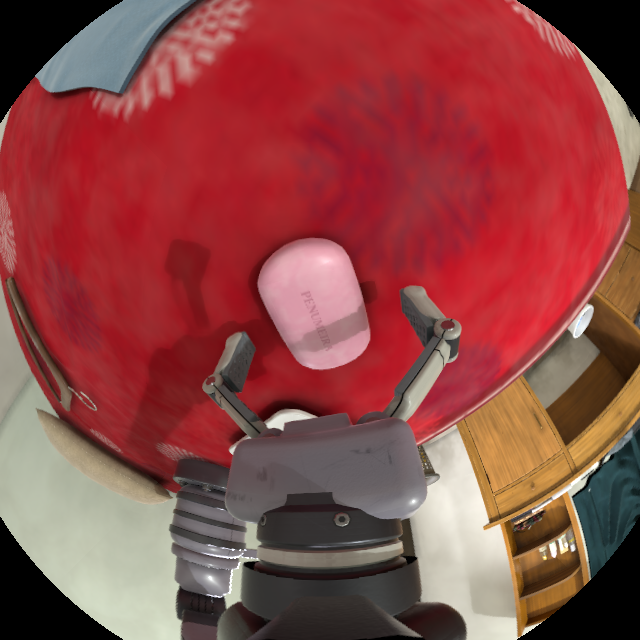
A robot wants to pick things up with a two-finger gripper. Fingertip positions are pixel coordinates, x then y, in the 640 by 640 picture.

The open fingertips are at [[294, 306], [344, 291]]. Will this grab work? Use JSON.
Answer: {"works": false, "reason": "too_narrow"}

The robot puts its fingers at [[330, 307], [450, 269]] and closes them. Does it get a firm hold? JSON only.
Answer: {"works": false, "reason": "finger_hits_object"}

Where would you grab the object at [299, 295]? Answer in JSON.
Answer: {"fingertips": [[267, 315], [374, 279]]}

